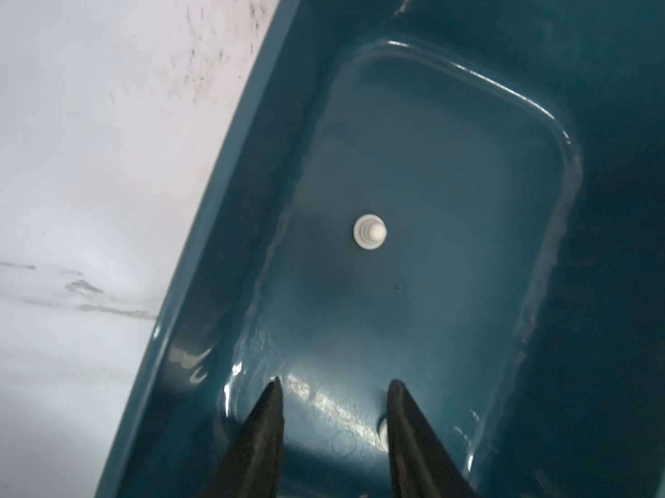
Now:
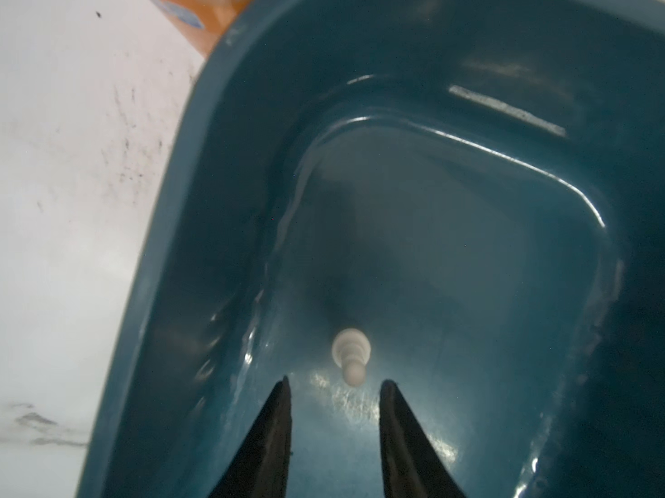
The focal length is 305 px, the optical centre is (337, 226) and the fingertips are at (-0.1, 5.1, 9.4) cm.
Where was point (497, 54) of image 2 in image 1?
out of view
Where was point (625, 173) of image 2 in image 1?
[580, 91]
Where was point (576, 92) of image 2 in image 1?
[545, 10]
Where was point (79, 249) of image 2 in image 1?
[143, 136]
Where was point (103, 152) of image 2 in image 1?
[172, 57]
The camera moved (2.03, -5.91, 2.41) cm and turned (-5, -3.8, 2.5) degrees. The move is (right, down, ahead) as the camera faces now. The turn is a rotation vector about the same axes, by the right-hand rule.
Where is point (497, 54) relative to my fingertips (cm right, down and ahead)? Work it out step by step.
Match in image 1: out of view, so can't triangulate
Estimated depth ≈ 7.6 cm
Right of the camera ≈ 4.0 cm
Down from the camera ≈ -4.0 cm
From the fingertips = (right, down, depth) − fingertips = (4.0, -4.0, 7.6) − (-0.1, 5.1, 9.4) = (4.1, -9.1, -1.8) cm
Would the fingertips close on that exact spot? no
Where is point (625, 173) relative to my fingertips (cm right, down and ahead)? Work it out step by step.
Match in image 1: (580, 91)
Lens distortion: small
Corrected for the turn = (580, 91) rotated by (5, 3.8, -2.5) degrees = (620, 36)
Parallax in y = 36 − 173 = -137 px
Pixels from centre = 36 − 226 = -190 px
Depth = (focal length × move down − pixels from centre × move ahead) / parallax = (305 × (-5.91) − (-190) × 2.41) / (-137) = (-1802.55 − (-457.9)) / (-137) = -1344.65 / (-137) = 9.8 cm
Right of the camera = (x − centre x) × depth / focal length = (625 − 337) × 9.8 / 305 = 9.3 cm
Down from the camera = (y − centre y) × depth / focal length = (173 − 226) × 9.8 / 305 = -1.7 cm
From the fingertips = (right, down, depth) − fingertips = (9.3, -1.7, 9.8) − (-0.1, 5.1, 9.4) = (9.4, -6.8, 0.4) cm
Would the fingertips close on that exact spot? no
